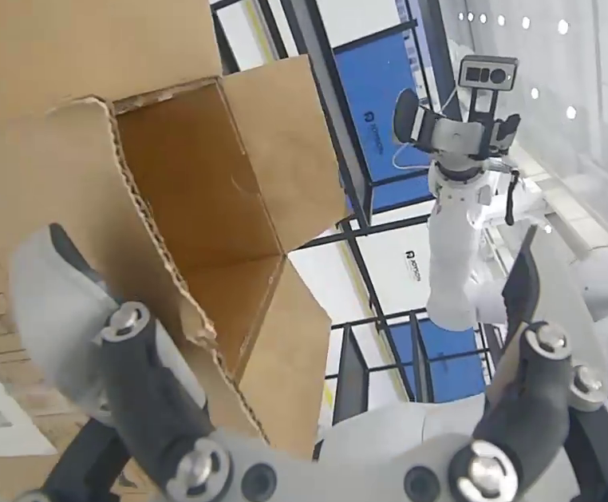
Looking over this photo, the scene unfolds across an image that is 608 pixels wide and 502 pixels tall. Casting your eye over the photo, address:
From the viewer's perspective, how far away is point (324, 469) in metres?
0.061

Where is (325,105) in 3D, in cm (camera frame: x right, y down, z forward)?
(5.9, -39.8, 101.8)

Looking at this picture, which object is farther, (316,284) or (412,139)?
(316,284)

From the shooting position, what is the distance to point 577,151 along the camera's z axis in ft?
15.285

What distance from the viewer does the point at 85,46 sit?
8.73 inches

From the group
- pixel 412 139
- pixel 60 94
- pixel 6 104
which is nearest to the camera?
pixel 6 104

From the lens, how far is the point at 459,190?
0.511 metres

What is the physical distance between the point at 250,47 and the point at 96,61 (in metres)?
2.713

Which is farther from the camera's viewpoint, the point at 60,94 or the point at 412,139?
the point at 412,139

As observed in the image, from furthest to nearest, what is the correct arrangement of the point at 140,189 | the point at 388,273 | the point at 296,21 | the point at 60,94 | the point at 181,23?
the point at 388,273, the point at 296,21, the point at 140,189, the point at 181,23, the point at 60,94

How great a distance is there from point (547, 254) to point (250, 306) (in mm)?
336

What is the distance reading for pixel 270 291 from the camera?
0.432 metres

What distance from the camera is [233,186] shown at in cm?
47.0

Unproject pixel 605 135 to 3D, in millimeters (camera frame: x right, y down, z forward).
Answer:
(3720, -1408, 4188)

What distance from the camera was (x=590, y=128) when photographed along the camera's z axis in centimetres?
434.6

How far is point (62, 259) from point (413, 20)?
3.078 meters

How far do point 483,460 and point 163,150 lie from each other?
18.78 inches

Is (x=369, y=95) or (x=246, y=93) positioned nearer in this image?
(x=246, y=93)

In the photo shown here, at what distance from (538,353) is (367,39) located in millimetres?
3093

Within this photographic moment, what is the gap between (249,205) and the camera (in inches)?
18.86

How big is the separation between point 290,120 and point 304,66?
70 millimetres

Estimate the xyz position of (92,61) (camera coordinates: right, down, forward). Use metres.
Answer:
(-0.128, -0.113, 0.228)

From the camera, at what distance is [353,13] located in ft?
8.552
